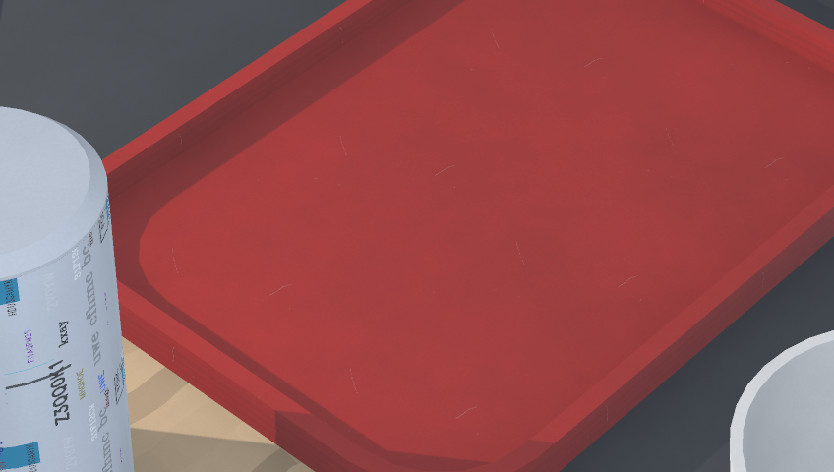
measured depth of point (720, 381)	76.5 cm
point (672, 184) vs point (120, 443) nearer camera	point (120, 443)
point (47, 204) z-depth	63.5 cm
estimated 3D distance, point (720, 381) to point (47, 204)	23.0 cm
